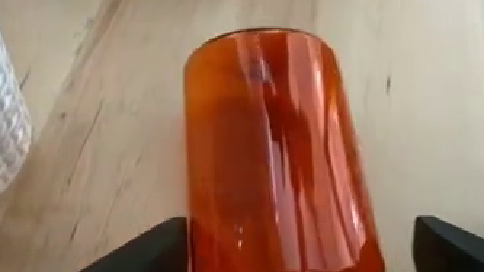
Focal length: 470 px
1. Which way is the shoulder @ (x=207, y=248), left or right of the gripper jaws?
Left, judging by the image.
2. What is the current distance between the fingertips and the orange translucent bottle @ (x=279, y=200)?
About 17 mm.
